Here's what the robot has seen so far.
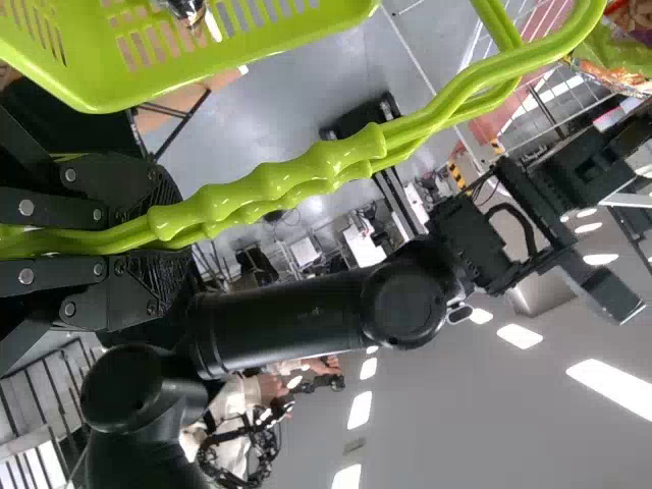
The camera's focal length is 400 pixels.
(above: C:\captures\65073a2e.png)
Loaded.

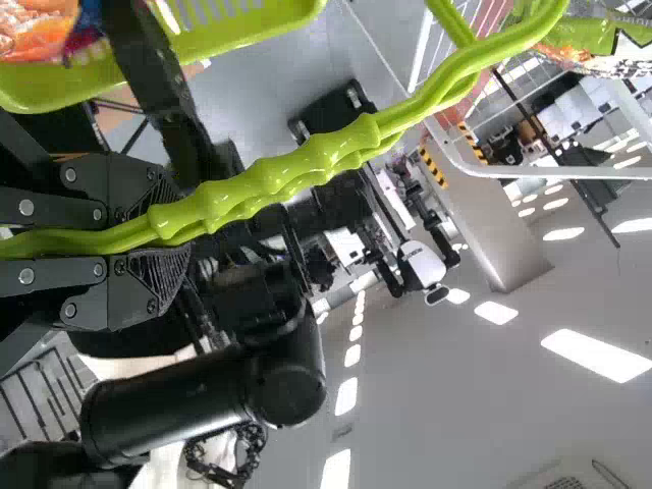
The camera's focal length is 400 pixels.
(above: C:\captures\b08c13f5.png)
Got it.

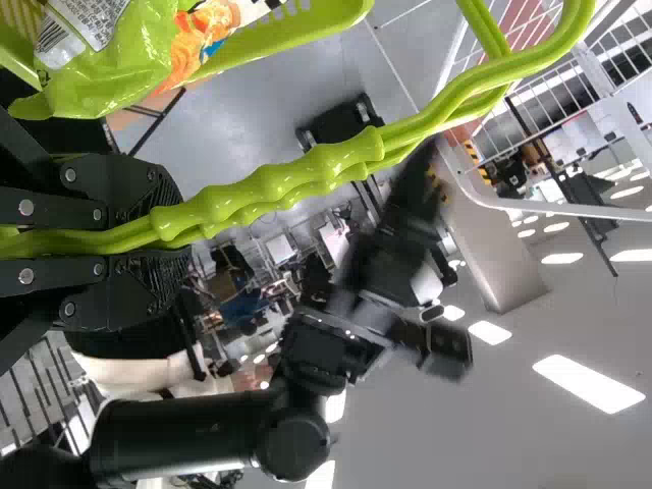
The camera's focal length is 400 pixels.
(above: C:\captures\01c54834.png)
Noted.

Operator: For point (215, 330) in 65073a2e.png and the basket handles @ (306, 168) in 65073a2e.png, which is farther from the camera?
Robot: Point (215, 330) in 65073a2e.png
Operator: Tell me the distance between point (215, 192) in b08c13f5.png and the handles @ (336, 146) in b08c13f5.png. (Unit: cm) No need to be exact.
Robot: Approx. 5cm
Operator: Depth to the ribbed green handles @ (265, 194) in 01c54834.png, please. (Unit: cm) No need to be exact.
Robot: Approx. 16cm
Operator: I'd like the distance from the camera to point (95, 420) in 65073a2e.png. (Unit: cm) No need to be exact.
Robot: Approx. 32cm
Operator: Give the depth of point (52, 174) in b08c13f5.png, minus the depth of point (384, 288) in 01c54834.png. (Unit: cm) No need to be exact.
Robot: -17cm
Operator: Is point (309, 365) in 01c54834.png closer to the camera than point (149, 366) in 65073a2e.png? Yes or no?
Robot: No
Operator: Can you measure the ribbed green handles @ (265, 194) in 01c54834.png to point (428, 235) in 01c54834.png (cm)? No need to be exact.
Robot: Approx. 19cm
